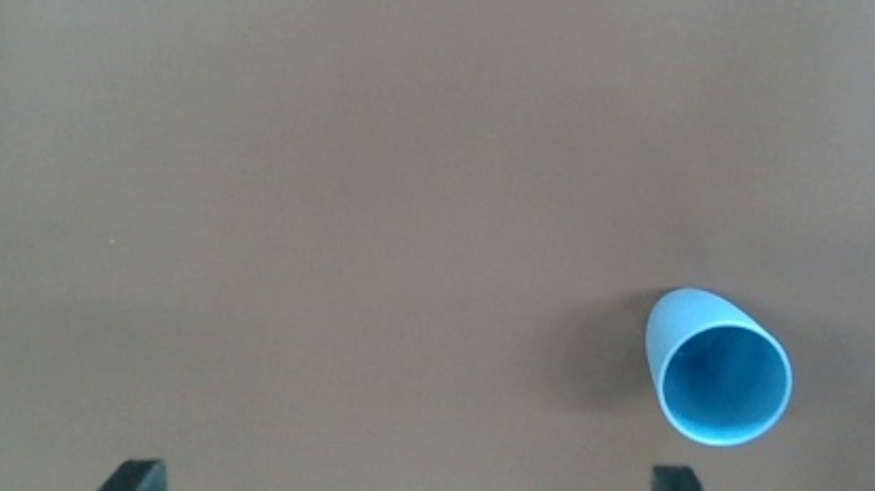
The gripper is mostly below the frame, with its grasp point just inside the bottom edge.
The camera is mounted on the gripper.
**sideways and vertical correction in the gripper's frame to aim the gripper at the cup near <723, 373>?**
184 mm right and 110 mm down.

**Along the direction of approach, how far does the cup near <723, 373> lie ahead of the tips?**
375 mm.

